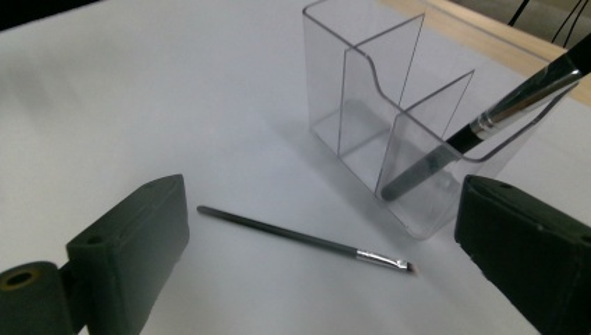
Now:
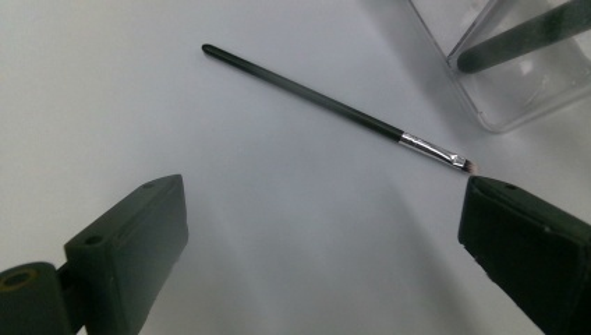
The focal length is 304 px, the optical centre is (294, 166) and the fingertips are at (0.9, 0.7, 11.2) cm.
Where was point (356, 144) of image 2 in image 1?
[324, 265]
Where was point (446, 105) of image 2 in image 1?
[383, 225]
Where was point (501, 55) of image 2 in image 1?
[407, 186]
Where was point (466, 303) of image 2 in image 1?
out of view
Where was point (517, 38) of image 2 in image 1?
[415, 173]
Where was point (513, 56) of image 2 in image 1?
[415, 185]
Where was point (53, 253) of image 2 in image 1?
out of view
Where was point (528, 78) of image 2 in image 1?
[429, 198]
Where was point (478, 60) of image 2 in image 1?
[394, 192]
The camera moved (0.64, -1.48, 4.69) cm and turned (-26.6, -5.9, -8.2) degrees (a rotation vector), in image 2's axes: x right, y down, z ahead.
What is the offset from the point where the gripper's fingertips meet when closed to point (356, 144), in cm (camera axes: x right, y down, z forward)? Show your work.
Match in image 1: (324, 265)
Lens distortion: small
Corrected for the turn = (324, 265) rotated by (26.6, 5.9, 8.2) degrees = (350, 126)
Disparity in y = 126 − 144 = -18 px
Pixels from centre = 126 − 166 = -40 px
Depth = (focal length × move down − pixels from centre × move ahead) / disparity = (304 × (-1.48) − (-40) × 4.69) / (-18) = (-449.92 − (-187.6)) / (-18) = -262.32 / (-18) = 14.6 cm
Right of the camera = (x − centre x) × depth / focal length = (356 − 294) × 14.6 / 304 = 3.0 cm
Down from the camera = (y − centre y) × depth / focal length = (144 − 166) × 14.6 / 304 = -1.1 cm
Offset = (right, down, depth) − fingertips = (3.0, -1.1, 14.6) − (0.9, 0.7, 11.2) = (2.1, -1.8, 3.4) cm
Between the fingers? no
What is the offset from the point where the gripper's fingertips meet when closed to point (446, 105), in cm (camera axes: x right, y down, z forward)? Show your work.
Match in image 1: (383, 225)
Lens distortion: small
Corrected for the turn = (383, 225) rotated by (26.6, 5.9, 8.2) degrees = (420, 96)
Disparity in x = 420 − 446 = -26 px
Pixels from centre = 420 − 294 = 126 px
Depth = (focal length × move right − pixels from centre × move ahead) / disparity = (304 × 0.64 − 126 × 4.69) / (-26) = (194.56 − 590.94) / (-26) = -396.38 / (-26) = 15.2 cm
Right of the camera = (x − centre x) × depth / focal length = (446 − 294) × 15.2 / 304 = 7.6 cm
Down from the camera = (y − centre y) × depth / focal length = (105 − 166) × 15.2 / 304 = -3.0 cm
Offset = (right, down, depth) − fingertips = (7.6, -3.0, 15.2) − (0.9, 0.7, 11.2) = (6.7, -3.7, 4.0) cm
Between the fingers? no
